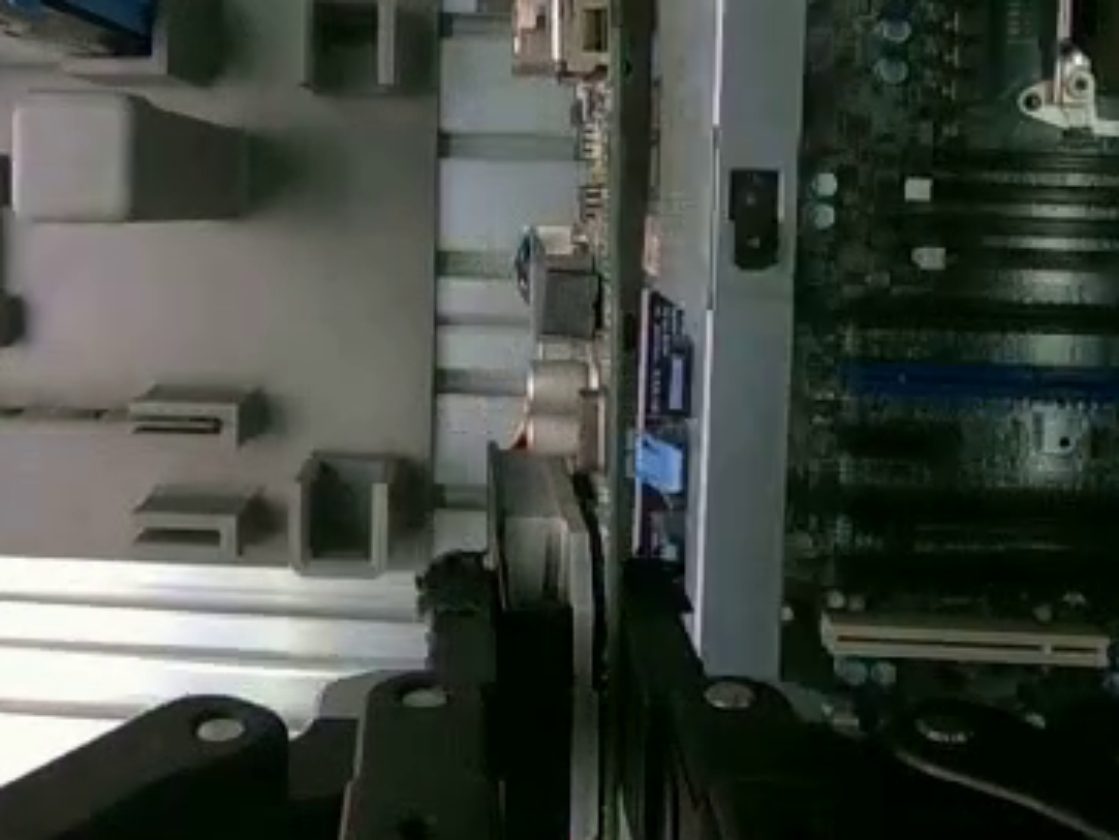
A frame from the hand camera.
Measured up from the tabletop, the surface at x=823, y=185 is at 2.1 centimetres.
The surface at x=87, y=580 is 0.0 centimetres above the tabletop.
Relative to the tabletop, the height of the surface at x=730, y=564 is 16.4 centimetres.
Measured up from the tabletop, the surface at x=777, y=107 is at 16.4 centimetres.
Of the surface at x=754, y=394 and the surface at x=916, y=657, the surface at x=916, y=657 is lower.
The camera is 40.5 centimetres above the tabletop.
